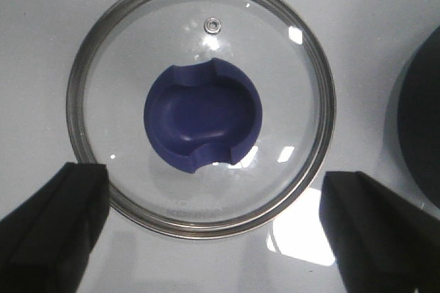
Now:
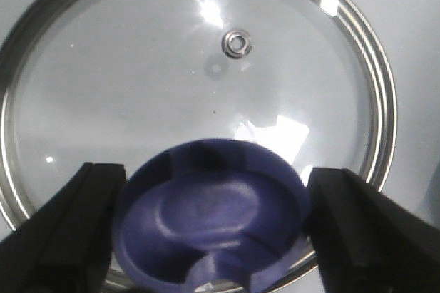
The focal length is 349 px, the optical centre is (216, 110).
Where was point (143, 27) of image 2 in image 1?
[154, 21]
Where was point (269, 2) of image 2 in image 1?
out of view
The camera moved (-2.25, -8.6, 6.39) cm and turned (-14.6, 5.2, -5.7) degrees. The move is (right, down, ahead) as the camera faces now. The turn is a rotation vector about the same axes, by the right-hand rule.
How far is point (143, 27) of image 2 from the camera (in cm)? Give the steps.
Match in image 1: (154, 21)
Lens distortion: small
With the camera's turn undone = (154, 21) rotated by (14.6, -5.2, 5.7) degrees = (127, -94)
Disparity in y = -94 - 27 = -121 px
Pixels from centre = -94 - 110 = -204 px
Depth = (focal length · move down - pixels from centre · move ahead) / disparity = (349 · (-8.6) - (-204) · 6.39) / (-121) = (-3001.4 - (-1303.56)) / (-121) = -1697.84 / (-121) = 14.0 cm
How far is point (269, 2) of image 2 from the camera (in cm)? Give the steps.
Match in image 1: out of view, so can't triangulate
Depth ≈ 14.4 cm
